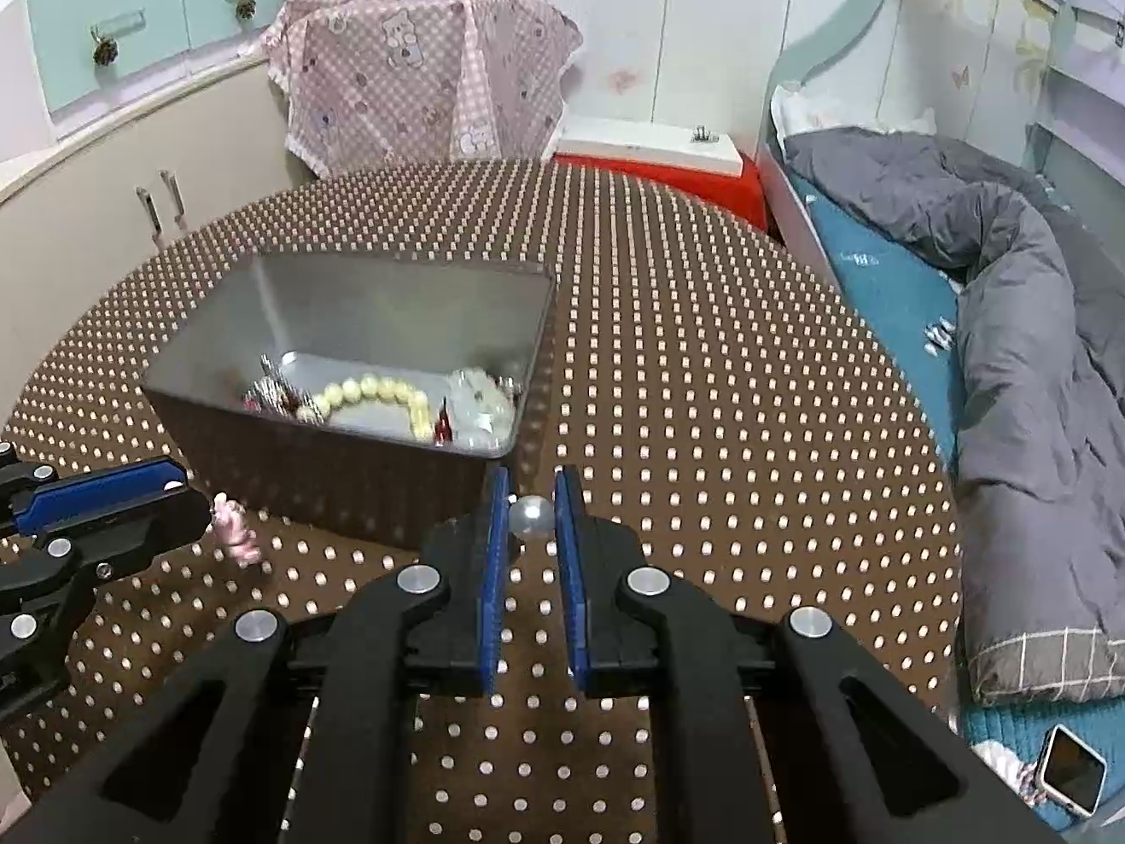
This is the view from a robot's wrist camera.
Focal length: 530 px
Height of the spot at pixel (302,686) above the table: 9.9 cm
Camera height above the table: 17.8 cm
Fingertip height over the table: 6.6 cm
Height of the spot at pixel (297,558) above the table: 0.0 cm
